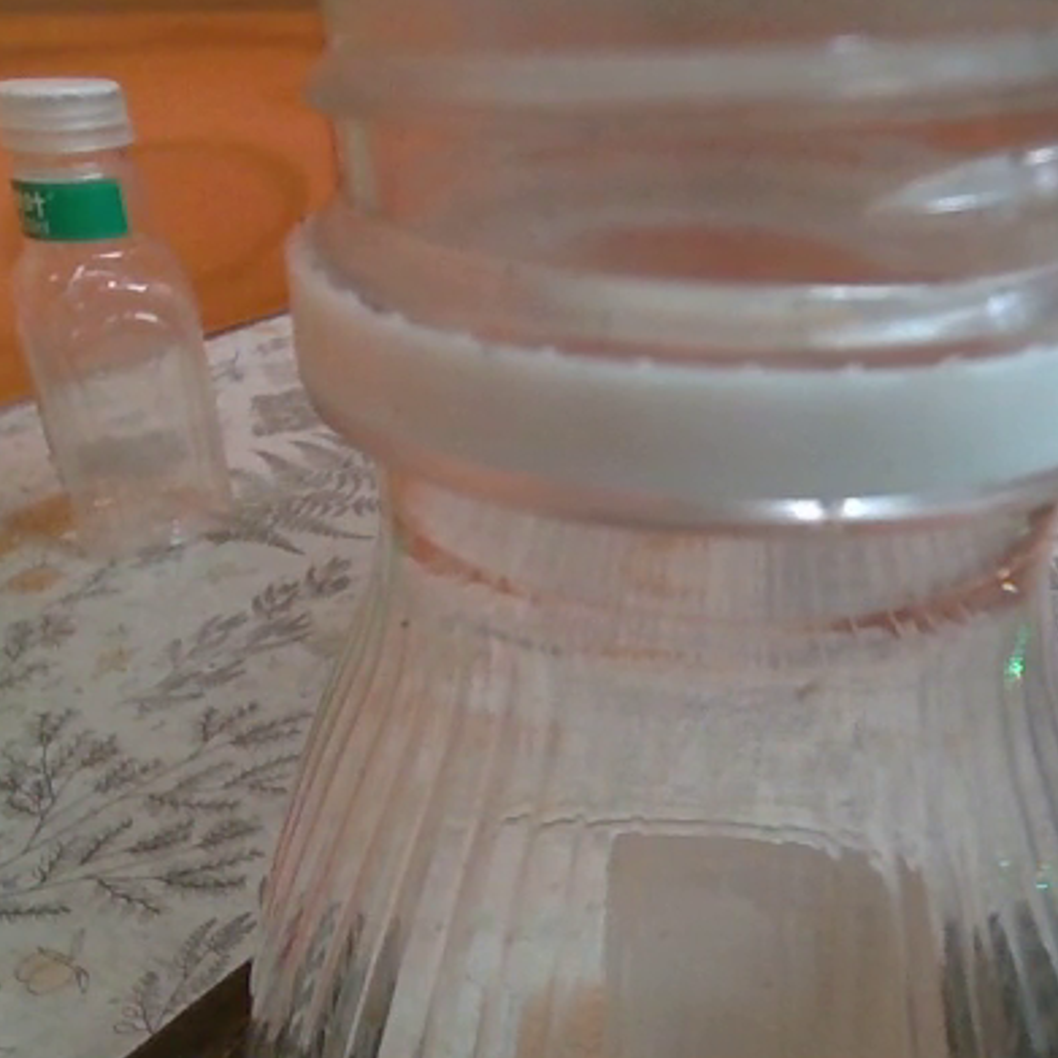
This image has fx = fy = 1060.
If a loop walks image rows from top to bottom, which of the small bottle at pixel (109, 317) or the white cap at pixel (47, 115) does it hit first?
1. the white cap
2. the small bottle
1.
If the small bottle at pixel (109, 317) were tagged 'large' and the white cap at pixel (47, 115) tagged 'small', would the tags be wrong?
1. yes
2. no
2.
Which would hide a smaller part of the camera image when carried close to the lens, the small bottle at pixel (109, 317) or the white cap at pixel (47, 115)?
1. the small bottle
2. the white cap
2.
